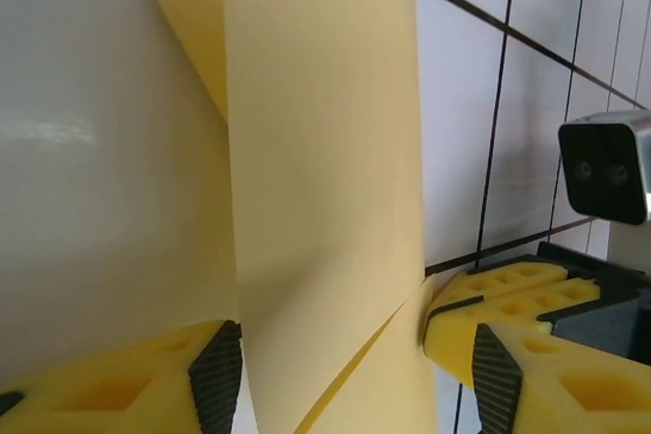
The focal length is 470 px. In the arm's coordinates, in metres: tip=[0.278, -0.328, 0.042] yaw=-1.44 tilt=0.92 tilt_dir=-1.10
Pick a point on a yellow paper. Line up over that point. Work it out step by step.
Yellow paper: pixel (324, 76)
Where the gripper would land: (287, 312)
Offset right in the picture ≈ 0.016 m
Offset up in the picture ≈ 0.052 m
Picture right, in the arm's axes = (cos(yaw), sin(yaw)) = (cos(-1.44), sin(-1.44)) = (0.130, -0.991)
Picture up, in the arm's axes = (-sin(yaw), cos(yaw)) = (0.991, 0.130)
Move = offset right · picture right + offset up · picture up = 0.016 · (0.130, -0.991) + 0.052 · (0.991, 0.130) = (0.054, -0.009) m
Target = tip + move = (0.278, -0.328) + (0.054, -0.009) = (0.332, -0.337) m
Length of the move = √(0.054² + (-0.009)²) = 0.055 m
Lined up before the move (within 0.02 m)? 0.055 ≥ 0.02, so no
